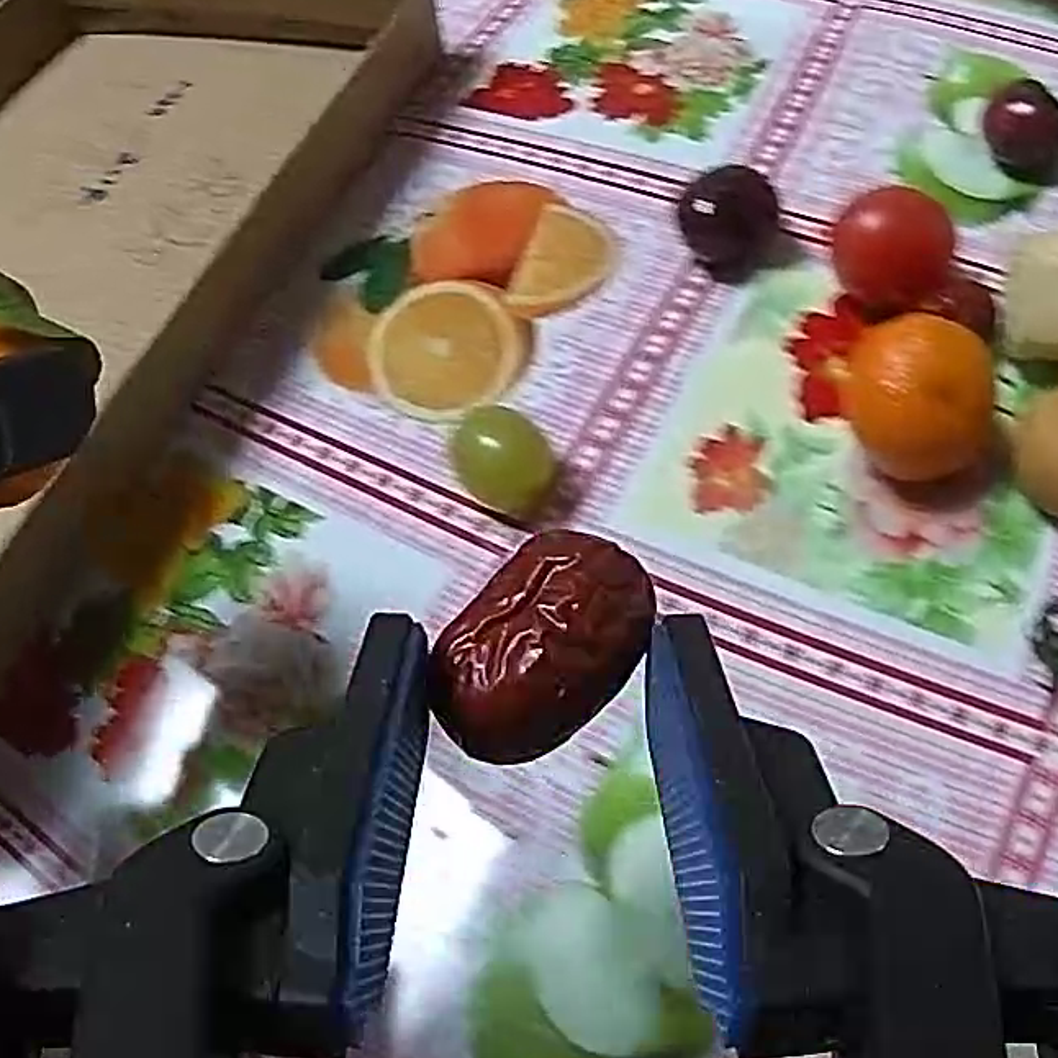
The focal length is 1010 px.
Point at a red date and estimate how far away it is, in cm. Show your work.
Location: (538, 644)
Opposite edges: (457, 744), (627, 553)
Apparent size = √((627 − 457)² + (744 − 553)²) = 256 px
Real size ≈ 3.1 cm
Distance = focal length × real size / apparent size = 1010 × 3.1 / 256 = 12.2 cm
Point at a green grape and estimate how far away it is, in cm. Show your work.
Location: (503, 452)
Opposite edges: (461, 418), (543, 500)
Apparent size = √((543 − 461)² + (500 − 418)²) = 116 px
Real size ≈ 2.6 cm
Distance = focal length × real size / apparent size = 1010 × 2.6 / 116 = 22.6 cm
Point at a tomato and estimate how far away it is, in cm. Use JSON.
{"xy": [893, 244], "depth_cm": 23.3}
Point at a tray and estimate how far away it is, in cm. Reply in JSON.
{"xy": [174, 174], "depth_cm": 32.6}
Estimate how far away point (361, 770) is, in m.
0.087
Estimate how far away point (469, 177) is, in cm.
30.8
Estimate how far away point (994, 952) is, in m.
0.063
